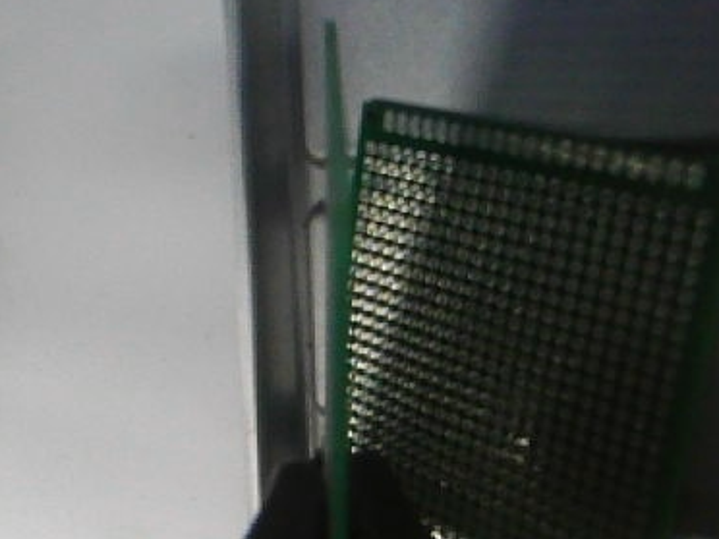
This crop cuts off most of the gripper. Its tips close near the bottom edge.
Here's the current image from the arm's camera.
Query: In order to align with the tray seen at (263, 178), should the arm translate left or right?
Result: left
Query: What lateral and vertical jog brings the TCP onto the line toward the thin green circuit board seen at (345, 259)? (Unit: inches) Digits only. Use signs: + is right and down.
Result: 0.0, -0.9
Query: How far forward along the gripper's pointing direction does the thin green circuit board seen at (345, 259) sit relative to the gripper's fingertips? (Unit: inches) Digits only.
Result: 1.3
Query: in gripper frame, up/down to the tray seen at (263, 178)? (Unit: inches) Digits only. Positive means down.
Result: -1.1
